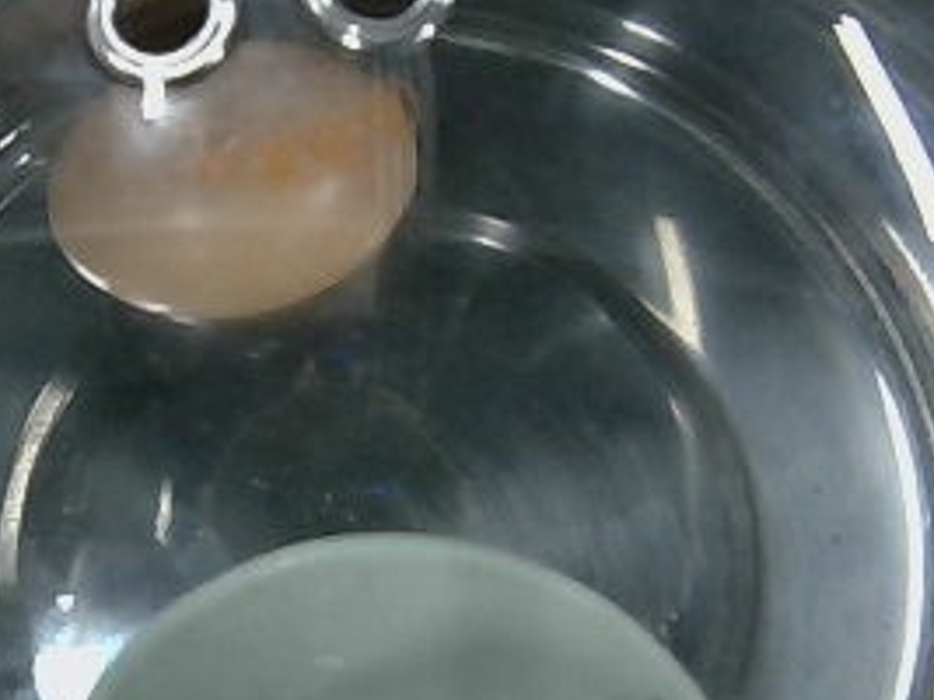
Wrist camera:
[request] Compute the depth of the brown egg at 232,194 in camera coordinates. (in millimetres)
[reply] approximately 243 mm
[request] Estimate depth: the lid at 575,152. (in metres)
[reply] approximately 0.243 m
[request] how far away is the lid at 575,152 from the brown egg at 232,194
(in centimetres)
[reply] approximately 5.2 cm
